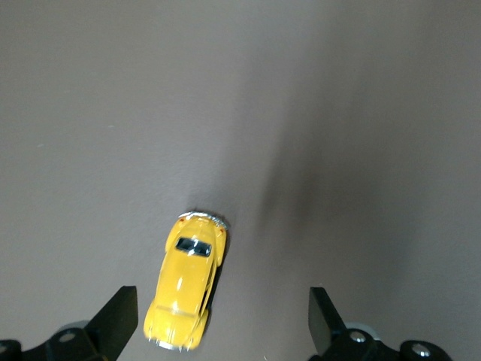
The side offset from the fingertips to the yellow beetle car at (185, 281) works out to 0.031 metres to the left.
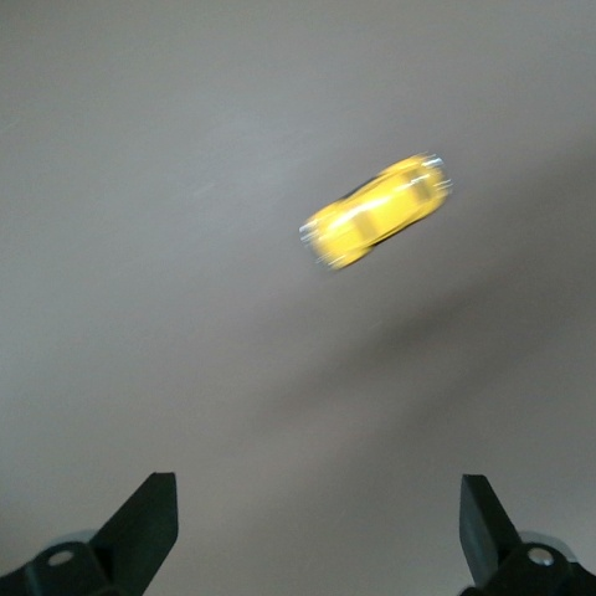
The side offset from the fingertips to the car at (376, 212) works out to 0.029 metres to the right.
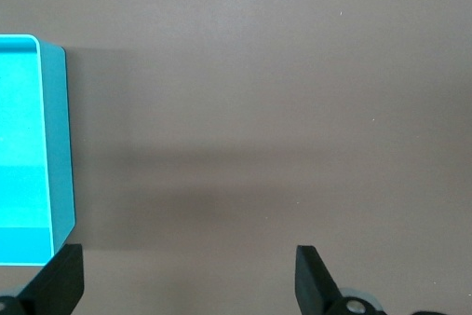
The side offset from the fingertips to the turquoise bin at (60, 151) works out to 0.218 metres to the left.
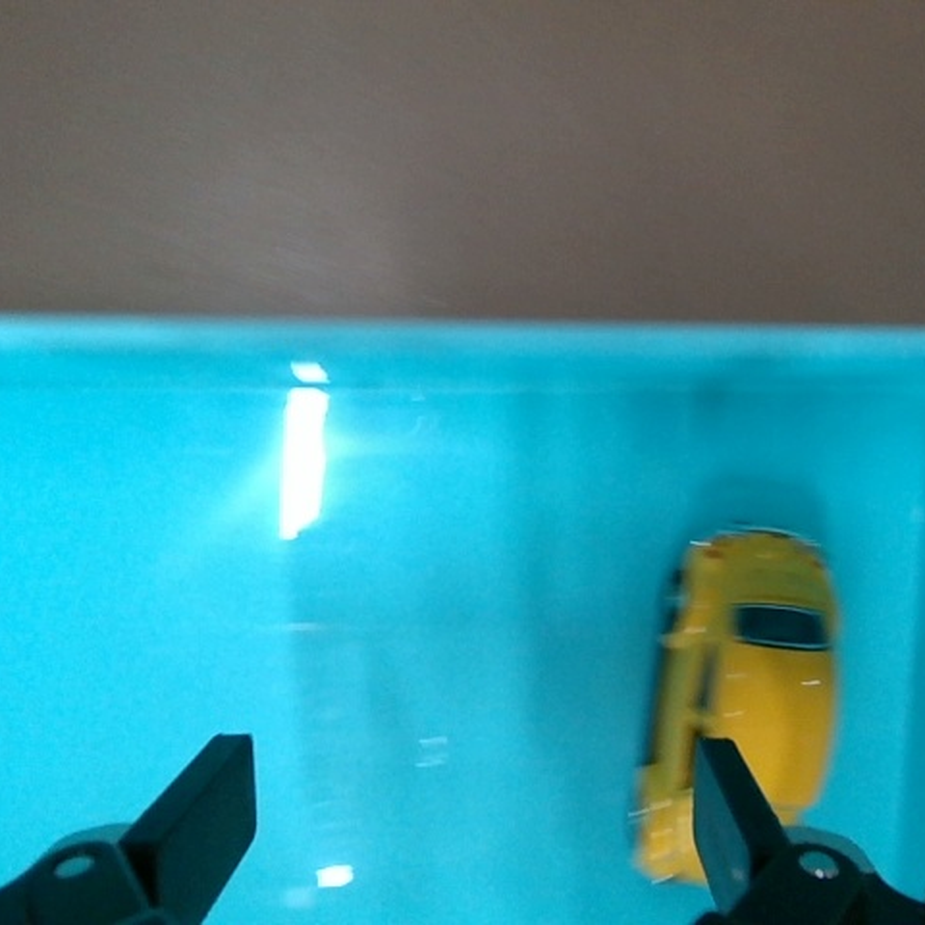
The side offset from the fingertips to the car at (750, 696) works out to 0.068 metres to the right.
